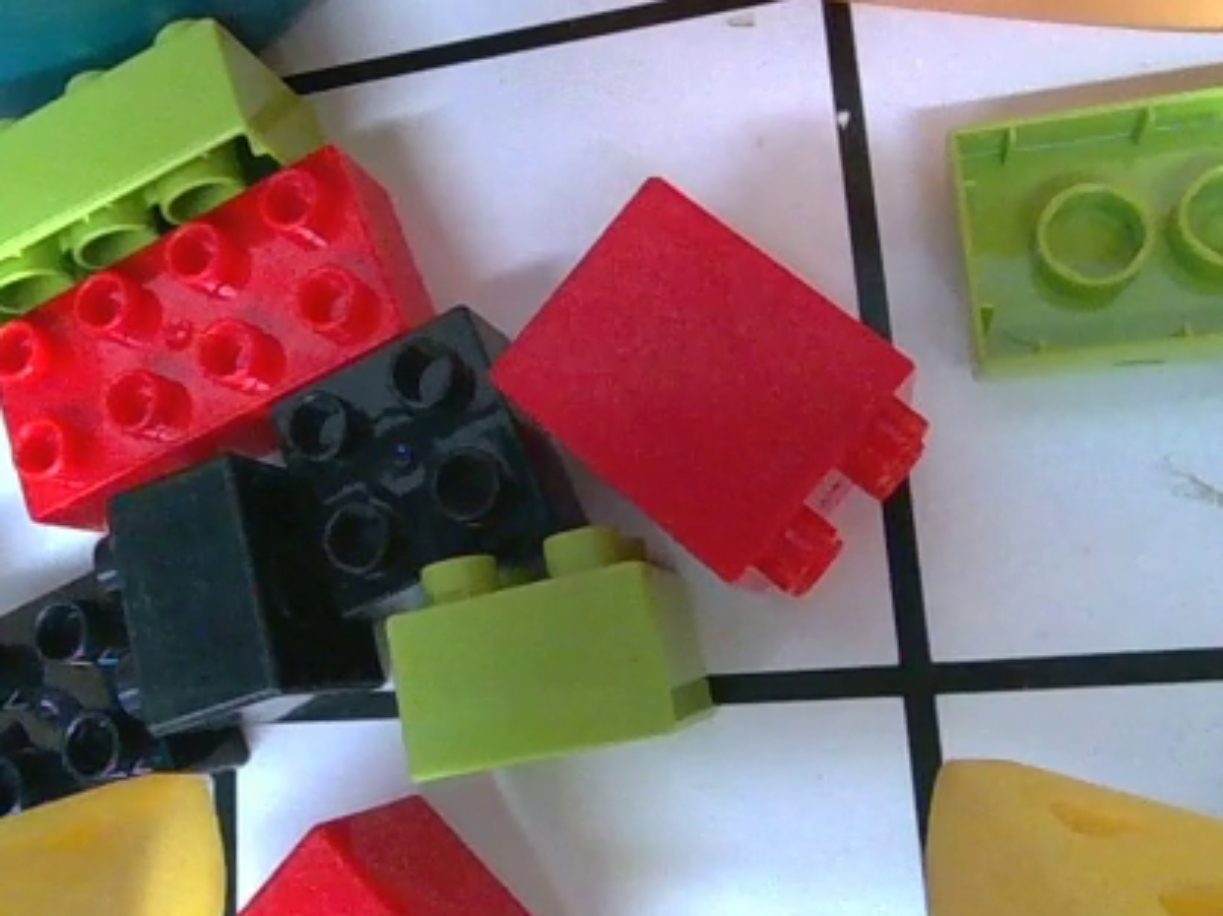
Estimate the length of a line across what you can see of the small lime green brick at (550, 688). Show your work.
Physical size ≈ 1.9 cm
Edges: (529, 582), (564, 753)
Size in the image = sqrt((564 - 529)^2 + (753 - 582)^2) = 175 px
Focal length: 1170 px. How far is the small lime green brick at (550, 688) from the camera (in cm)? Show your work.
Distance from the camera = focal length * physical size / size in the image = 1170 * 1.9 / 175 = 12.7 cm
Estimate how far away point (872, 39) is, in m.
0.167
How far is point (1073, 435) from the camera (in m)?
0.149
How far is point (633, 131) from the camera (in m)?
0.174
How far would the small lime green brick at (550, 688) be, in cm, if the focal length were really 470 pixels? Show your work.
Distance from the camera = focal length * physical size / size in the image = 470 * 1.9 / 175 = 5.1 cm
